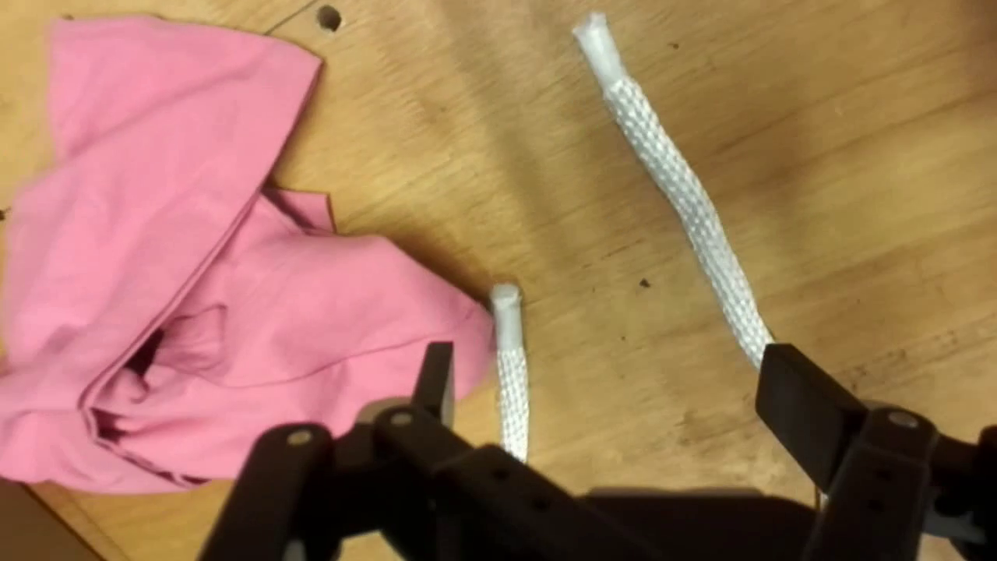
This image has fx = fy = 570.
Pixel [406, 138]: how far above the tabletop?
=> About 0 mm.
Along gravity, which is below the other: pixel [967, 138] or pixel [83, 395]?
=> Pixel [967, 138].
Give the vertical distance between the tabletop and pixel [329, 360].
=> About 44 mm.
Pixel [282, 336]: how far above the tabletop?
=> About 52 mm.
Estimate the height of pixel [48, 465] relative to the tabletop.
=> About 47 mm.
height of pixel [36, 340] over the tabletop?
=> About 53 mm.
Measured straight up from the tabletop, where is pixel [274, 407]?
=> About 57 mm.
